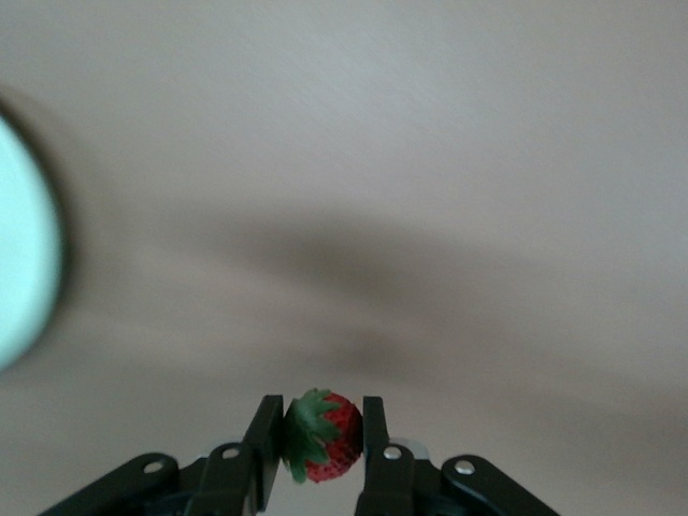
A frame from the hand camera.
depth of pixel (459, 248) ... 9.9 inches.
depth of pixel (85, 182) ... 9.6 inches.
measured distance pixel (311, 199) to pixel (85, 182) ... 5.3 inches.
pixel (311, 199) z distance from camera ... 9.7 inches.
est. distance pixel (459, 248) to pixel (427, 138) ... 2.7 inches.
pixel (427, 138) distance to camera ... 9.3 inches.
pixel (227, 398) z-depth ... 10.9 inches.
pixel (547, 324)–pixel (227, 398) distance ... 8.4 inches.
